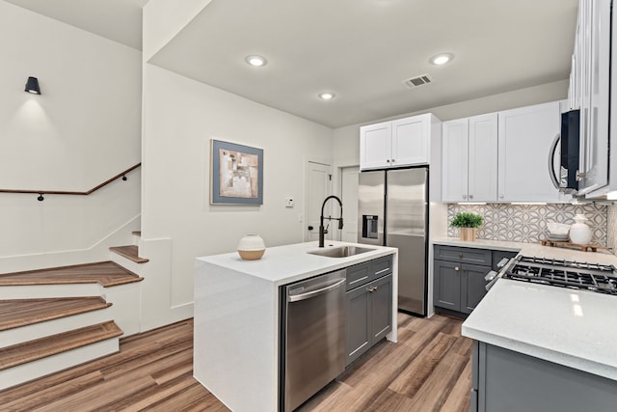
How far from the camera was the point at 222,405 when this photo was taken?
73.9 inches

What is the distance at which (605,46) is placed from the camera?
0.79 metres

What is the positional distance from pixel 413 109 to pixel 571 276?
312cm

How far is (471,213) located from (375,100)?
1.94 meters

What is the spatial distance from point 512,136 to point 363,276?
2.42m

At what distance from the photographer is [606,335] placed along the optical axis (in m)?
0.93

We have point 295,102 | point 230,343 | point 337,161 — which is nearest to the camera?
point 230,343

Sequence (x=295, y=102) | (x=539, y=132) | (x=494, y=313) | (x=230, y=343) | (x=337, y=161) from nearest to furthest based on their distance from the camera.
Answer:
(x=494, y=313)
(x=230, y=343)
(x=539, y=132)
(x=295, y=102)
(x=337, y=161)

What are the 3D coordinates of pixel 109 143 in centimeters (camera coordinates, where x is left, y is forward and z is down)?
(251, 358, -79)

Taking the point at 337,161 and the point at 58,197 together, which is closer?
the point at 58,197

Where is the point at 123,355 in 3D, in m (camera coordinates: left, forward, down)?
(1.59, 2.45, 1.29)

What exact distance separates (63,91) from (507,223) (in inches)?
215

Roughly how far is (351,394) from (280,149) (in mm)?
3285

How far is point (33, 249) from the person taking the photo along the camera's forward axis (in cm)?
306

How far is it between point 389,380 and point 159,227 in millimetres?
2642

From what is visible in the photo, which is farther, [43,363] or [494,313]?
[43,363]

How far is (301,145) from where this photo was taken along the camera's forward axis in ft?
15.4

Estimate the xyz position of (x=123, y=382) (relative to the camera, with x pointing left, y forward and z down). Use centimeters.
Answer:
(136, 209, 130)

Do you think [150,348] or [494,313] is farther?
[150,348]

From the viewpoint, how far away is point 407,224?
11.7ft

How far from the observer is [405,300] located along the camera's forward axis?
356 cm

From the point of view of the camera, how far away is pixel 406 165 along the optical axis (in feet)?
11.9

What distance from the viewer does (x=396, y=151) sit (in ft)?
12.2
